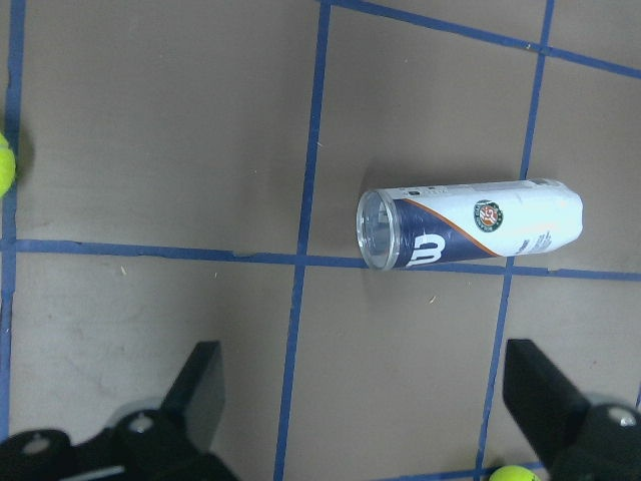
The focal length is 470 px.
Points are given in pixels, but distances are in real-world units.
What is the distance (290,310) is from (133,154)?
0.643 ft

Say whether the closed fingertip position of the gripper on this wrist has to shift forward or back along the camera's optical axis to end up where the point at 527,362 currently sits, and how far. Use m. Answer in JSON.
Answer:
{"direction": "back", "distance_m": 0.031}

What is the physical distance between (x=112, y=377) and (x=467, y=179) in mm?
387

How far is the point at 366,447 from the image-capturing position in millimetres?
496

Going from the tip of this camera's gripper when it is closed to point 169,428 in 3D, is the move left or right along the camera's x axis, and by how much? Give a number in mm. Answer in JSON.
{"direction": "left", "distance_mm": 46}

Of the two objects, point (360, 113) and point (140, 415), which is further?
point (360, 113)

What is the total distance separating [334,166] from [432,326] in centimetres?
20.1

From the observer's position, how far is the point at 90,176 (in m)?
0.38

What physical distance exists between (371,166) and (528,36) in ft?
0.72

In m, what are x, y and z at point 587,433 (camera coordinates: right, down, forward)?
(0.053, 0.040, 0.096)

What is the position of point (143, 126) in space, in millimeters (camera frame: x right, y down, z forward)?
(-153, -92, 387)

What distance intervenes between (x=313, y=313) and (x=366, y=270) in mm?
67

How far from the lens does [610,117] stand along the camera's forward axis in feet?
1.75

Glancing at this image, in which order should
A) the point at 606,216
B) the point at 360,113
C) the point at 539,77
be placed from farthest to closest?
1. the point at 606,216
2. the point at 539,77
3. the point at 360,113

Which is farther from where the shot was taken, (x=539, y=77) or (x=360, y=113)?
(x=539, y=77)

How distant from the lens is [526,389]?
128 mm

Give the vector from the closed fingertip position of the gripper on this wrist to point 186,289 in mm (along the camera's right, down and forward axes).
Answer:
(-138, 6, 257)

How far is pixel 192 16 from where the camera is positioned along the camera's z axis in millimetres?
386

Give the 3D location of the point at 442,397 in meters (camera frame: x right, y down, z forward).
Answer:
(0.125, 0.175, 0.517)

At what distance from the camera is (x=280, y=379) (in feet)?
1.50

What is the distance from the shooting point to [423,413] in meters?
0.51

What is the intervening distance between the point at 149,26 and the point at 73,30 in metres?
0.06

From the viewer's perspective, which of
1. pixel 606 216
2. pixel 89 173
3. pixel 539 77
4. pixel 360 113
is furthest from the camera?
pixel 606 216

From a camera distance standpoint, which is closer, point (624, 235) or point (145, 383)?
point (145, 383)

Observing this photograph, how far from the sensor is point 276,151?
423 millimetres

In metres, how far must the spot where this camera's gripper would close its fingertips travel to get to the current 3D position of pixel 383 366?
0.35

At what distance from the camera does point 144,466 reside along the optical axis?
84mm
